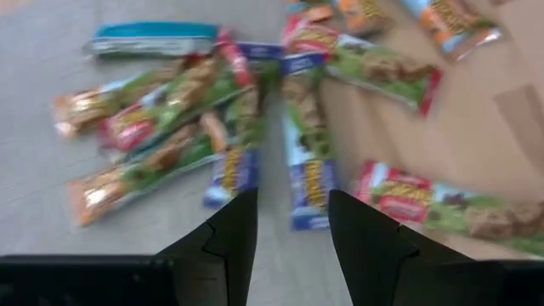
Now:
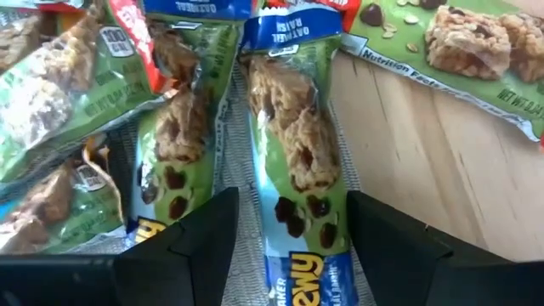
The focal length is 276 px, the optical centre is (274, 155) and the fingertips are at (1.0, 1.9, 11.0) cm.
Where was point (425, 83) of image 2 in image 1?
[364, 86]
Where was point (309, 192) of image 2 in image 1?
[313, 130]
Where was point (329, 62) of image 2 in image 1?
[320, 77]
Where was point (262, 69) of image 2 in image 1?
[289, 80]
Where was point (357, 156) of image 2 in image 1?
[335, 119]
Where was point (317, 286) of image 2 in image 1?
[320, 176]
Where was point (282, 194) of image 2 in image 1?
[300, 133]
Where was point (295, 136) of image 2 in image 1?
[305, 107]
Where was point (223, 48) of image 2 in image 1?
[270, 71]
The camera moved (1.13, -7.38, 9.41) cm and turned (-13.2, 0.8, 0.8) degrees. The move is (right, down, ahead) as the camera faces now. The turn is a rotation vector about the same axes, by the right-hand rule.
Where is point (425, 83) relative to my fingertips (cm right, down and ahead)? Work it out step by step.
In image 1: (364, 86)
Lens distortion: small
Without the rotation = (364, 86) rotated by (13.2, -0.8, -0.8) degrees = (366, 12)
Disparity in y = 12 - 83 = -71 px
Pixels from centre = 12 - 155 = -143 px
Depth = (focal length * move down - pixels from centre * move ahead) / disparity = (276 * (-7.38) - (-143) * 9.41) / (-71) = (-2036.88 - (-1345.63)) / (-71) = -691.25 / (-71) = 9.7 cm
Right of the camera = (x - centre x) * depth / focal length = (425 - 274) * 9.7 / 276 = 5.3 cm
Down from the camera = (y - centre y) * depth / focal length = (83 - 155) * 9.7 / 276 = -2.5 cm
From the fingertips = (right, down, depth) - fingertips = (5.3, -2.5, 9.7) - (1.0, 1.9, 11.0) = (4.3, -4.4, -1.3) cm
Is that point where the fingertips would close? no
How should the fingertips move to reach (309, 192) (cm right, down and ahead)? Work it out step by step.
In image 1: (313, 130)
Lens distortion: small
Without the rotation = (313, 130) rotated by (13.2, -0.8, -0.8) degrees = (310, 63)
Disparity in y = 63 - 192 = -129 px
Pixels from centre = 63 - 155 = -92 px
Depth = (focal length * move down - pixels from centre * move ahead) / disparity = (276 * (-7.38) - (-92) * 9.41) / (-129) = (-2036.88 - (-865.72)) / (-129) = -1171.16 / (-129) = 9.1 cm
Right of the camera = (x - centre x) * depth / focal length = (309 - 274) * 9.1 / 276 = 1.2 cm
Down from the camera = (y - centre y) * depth / focal length = (192 - 155) * 9.1 / 276 = 1.2 cm
From the fingertips = (right, down, depth) - fingertips = (1.2, 1.2, 9.1) - (1.0, 1.9, 11.0) = (0.2, -0.7, -1.9) cm
Is that point where the fingertips would close? maybe
